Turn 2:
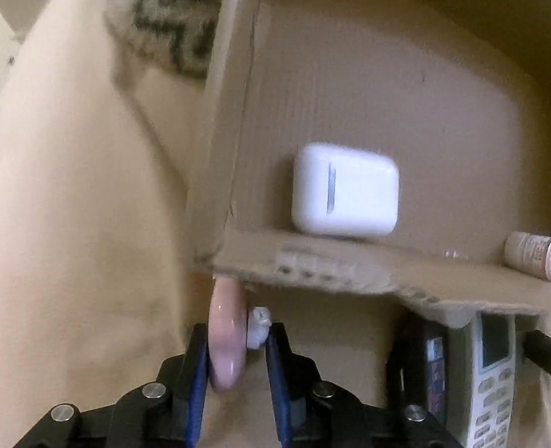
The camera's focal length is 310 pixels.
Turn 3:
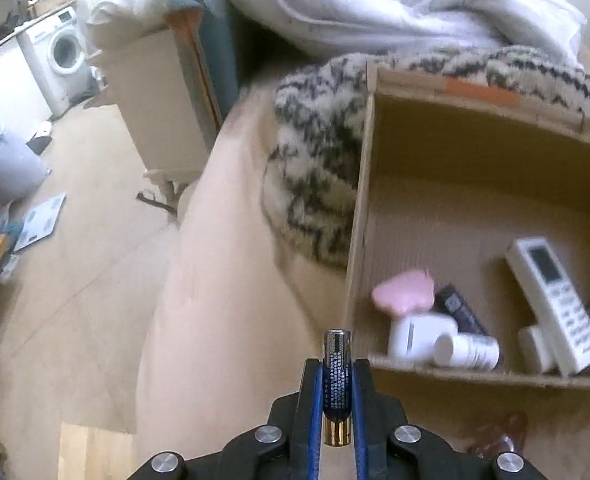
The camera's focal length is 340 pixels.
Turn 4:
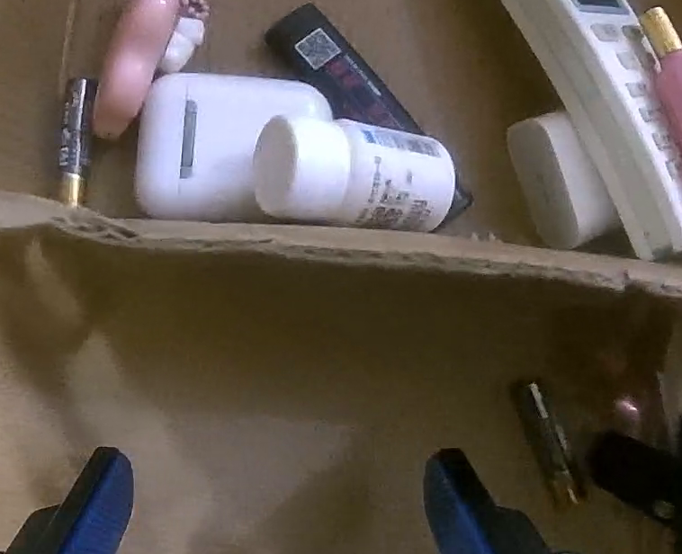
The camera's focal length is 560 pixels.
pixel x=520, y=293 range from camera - 166 mm
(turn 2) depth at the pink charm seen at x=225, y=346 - 94 mm
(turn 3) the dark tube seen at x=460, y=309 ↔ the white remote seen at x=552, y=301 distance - 78 mm
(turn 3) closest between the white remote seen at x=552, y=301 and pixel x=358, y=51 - The white remote seen at x=552, y=301
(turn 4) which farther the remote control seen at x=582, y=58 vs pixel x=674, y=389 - Pixel x=674, y=389
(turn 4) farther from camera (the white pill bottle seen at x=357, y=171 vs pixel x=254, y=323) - Pixel x=254, y=323
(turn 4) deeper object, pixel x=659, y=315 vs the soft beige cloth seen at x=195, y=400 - Pixel x=659, y=315
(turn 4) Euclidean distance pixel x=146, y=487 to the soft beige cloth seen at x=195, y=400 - 27 mm
